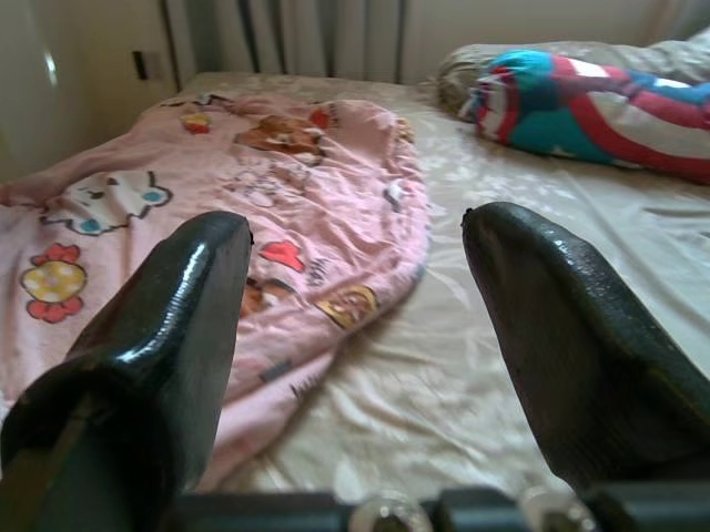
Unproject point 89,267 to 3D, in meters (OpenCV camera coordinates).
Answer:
(-0.334, 0.003, 0.561)

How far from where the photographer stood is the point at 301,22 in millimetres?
1226

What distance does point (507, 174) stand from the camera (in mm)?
898

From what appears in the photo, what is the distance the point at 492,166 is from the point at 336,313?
0.59 m

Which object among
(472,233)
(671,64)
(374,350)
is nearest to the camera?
(472,233)

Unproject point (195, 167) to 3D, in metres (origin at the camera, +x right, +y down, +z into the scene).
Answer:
(-0.281, -0.174, 0.793)

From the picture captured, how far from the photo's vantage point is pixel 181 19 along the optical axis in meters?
1.21

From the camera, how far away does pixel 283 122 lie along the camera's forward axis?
0.96m

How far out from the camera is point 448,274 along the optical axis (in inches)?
25.02

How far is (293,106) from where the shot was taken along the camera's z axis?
1028 millimetres

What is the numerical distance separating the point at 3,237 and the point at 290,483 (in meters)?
0.52

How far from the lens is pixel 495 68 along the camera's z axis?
97.4 cm

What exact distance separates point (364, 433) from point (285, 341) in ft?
0.39

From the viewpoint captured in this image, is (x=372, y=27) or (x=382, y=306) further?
(x=372, y=27)

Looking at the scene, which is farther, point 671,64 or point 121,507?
point 671,64

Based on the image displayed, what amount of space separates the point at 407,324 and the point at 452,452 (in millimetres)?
169

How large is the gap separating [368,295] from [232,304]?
1.428 feet

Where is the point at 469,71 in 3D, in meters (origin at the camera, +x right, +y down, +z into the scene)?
(0.289, -0.480, 1.090)

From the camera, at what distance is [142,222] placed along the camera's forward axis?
0.65 m

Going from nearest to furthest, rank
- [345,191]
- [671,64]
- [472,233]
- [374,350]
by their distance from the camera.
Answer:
[472,233] < [374,350] < [345,191] < [671,64]

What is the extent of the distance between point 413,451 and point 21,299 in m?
0.46

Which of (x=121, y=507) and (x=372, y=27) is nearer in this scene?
(x=121, y=507)

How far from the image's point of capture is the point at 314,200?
0.73 metres
